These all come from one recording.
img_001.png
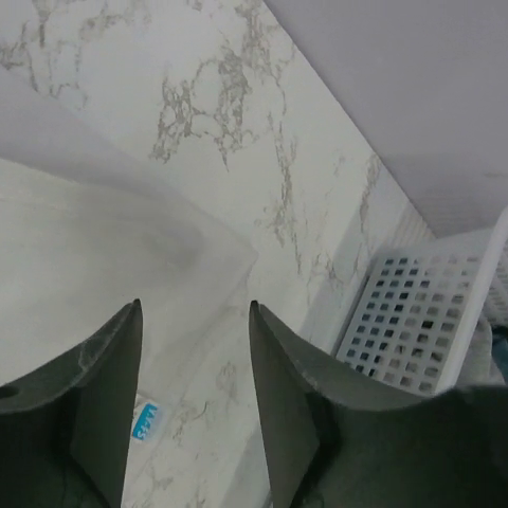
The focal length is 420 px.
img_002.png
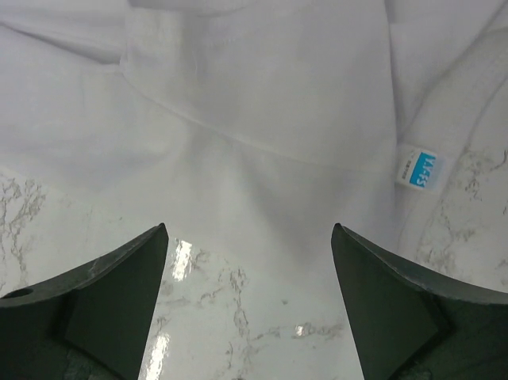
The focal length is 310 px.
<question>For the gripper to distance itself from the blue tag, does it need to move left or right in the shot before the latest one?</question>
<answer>right</answer>
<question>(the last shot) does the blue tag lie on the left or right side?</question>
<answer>right</answer>
